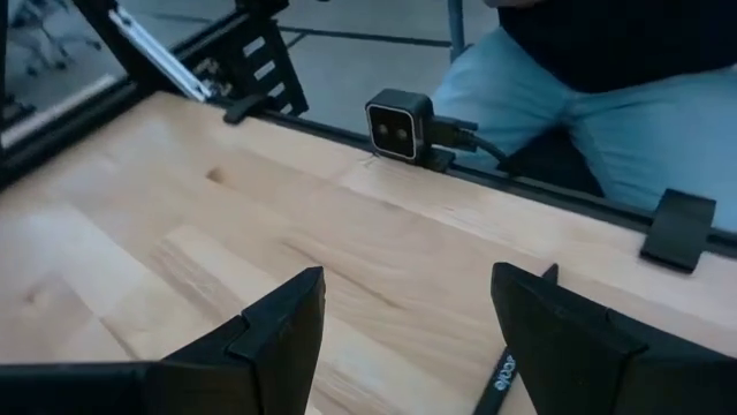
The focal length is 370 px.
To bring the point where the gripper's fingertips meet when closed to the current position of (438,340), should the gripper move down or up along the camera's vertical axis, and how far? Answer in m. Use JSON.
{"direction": "down", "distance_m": 0.052}

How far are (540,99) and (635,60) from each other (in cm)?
15.8

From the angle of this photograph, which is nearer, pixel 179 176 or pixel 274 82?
pixel 179 176

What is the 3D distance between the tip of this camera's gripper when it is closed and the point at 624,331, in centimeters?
5.7

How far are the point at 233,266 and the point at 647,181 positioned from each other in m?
0.62

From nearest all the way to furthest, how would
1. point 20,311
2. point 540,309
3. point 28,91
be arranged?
point 540,309, point 20,311, point 28,91

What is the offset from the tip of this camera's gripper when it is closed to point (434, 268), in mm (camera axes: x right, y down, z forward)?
(30, 17, 126)

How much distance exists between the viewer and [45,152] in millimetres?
448

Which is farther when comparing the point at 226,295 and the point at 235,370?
the point at 226,295

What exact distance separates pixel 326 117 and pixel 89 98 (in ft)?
4.32

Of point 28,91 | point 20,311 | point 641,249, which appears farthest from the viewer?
point 28,91

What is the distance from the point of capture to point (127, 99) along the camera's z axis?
50.2 centimetres

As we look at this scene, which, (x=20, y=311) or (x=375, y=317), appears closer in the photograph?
(x=375, y=317)

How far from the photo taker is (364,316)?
0.22m

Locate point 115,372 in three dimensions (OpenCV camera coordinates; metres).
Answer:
(-0.024, 0.015, 0.035)

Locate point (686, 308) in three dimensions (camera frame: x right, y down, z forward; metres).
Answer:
(0.159, 0.049, 0.186)

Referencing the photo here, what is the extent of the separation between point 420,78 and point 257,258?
5.710ft

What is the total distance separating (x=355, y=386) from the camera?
19.7 centimetres

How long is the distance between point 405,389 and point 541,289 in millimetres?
132

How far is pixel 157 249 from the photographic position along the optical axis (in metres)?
0.31

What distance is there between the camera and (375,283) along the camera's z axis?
23.7cm

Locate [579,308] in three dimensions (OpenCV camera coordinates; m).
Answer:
(0.042, 0.019, 0.074)

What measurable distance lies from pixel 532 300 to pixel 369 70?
2081mm

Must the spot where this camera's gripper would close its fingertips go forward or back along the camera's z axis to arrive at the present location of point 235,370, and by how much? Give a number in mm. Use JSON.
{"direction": "back", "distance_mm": 56}

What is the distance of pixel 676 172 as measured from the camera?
552 millimetres

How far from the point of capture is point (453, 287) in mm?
223

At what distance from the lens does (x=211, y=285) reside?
0.877ft
